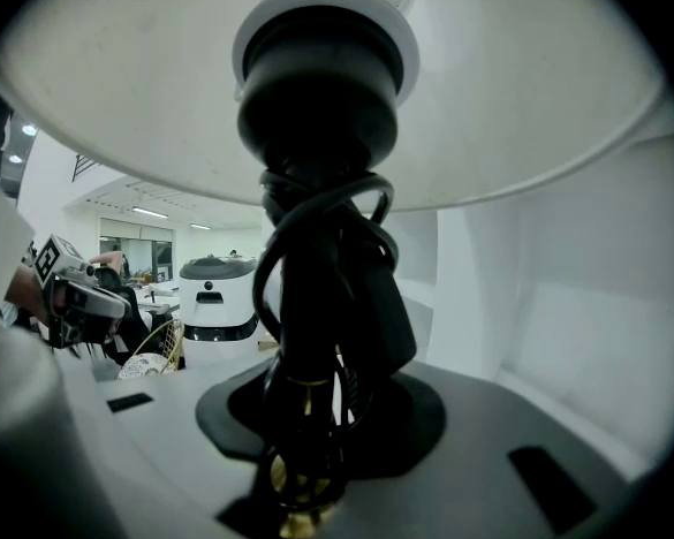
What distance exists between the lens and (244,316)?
39.05 inches

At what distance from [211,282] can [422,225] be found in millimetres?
1085

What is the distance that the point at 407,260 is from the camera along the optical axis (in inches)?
20.13

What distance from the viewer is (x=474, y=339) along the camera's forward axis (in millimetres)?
261

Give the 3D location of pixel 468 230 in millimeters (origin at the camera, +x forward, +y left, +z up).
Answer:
(235, -207, 59)

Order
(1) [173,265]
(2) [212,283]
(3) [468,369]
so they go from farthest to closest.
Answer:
1. (1) [173,265]
2. (2) [212,283]
3. (3) [468,369]

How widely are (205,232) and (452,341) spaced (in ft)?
21.56

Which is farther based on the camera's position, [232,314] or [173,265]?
[173,265]

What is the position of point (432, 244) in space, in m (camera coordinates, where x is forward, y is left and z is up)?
(0.522, -0.310, 0.079)

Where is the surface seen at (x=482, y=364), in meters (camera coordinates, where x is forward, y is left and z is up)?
(0.275, -0.299, -0.197)

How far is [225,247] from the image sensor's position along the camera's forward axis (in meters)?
4.83

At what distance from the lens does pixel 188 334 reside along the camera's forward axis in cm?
85.2

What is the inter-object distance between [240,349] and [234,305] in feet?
0.92

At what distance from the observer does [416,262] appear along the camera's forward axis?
517 millimetres

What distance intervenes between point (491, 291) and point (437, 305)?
0.13m

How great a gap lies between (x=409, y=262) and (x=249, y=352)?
106.5 centimetres

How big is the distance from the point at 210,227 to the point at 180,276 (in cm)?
526.8

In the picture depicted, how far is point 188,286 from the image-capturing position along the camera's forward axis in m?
0.84

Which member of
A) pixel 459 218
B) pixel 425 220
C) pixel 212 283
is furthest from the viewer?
pixel 212 283

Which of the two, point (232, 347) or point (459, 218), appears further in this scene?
point (232, 347)

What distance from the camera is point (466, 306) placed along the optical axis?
0.25 meters

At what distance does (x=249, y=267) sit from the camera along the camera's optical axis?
1.07 meters

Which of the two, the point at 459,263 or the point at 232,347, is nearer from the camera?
the point at 459,263
